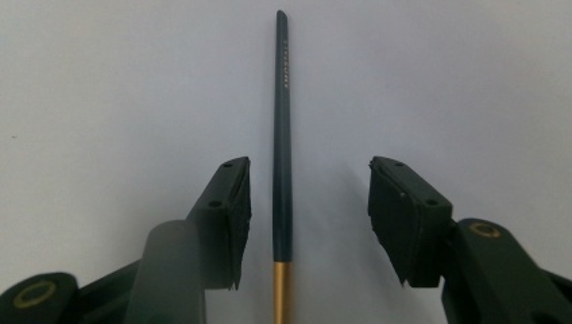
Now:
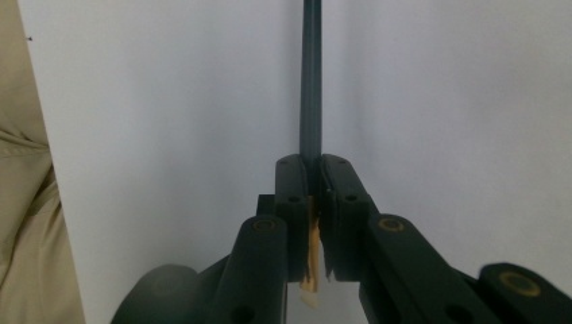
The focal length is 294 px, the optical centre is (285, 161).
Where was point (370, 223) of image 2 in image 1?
on the gripper
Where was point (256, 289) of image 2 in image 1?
on the gripper
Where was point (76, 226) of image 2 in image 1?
out of view
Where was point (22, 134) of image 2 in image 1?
out of view
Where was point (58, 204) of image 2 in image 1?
out of view
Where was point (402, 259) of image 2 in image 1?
on the gripper
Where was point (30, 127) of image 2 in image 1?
out of view
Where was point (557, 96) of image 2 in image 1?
out of view
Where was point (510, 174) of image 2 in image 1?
[227, 16]
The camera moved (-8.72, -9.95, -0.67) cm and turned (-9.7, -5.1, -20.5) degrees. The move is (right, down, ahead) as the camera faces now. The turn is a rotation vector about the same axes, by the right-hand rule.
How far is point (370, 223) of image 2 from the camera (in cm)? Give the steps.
Same point in image 1: it moves with the camera, so can't triangulate
Depth by eye ~ 7.0 cm
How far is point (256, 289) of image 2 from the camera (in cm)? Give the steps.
Same point in image 1: it moves with the camera, so can't triangulate
Depth by eye ~ 5.1 cm
